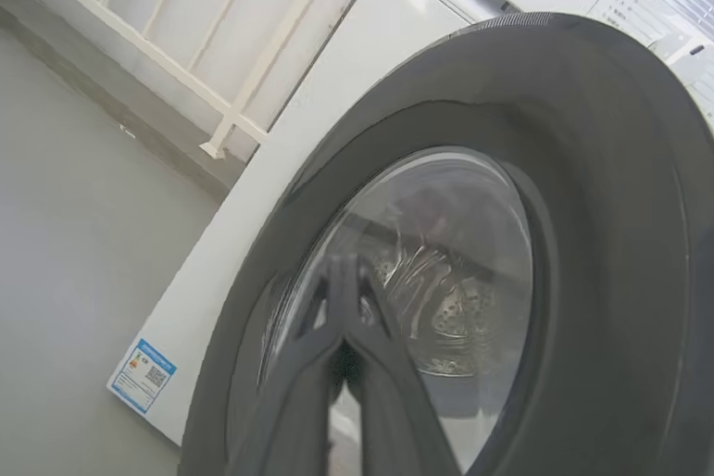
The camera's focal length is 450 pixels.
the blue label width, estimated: 7.2 centimeters
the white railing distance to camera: 157.8 centimeters
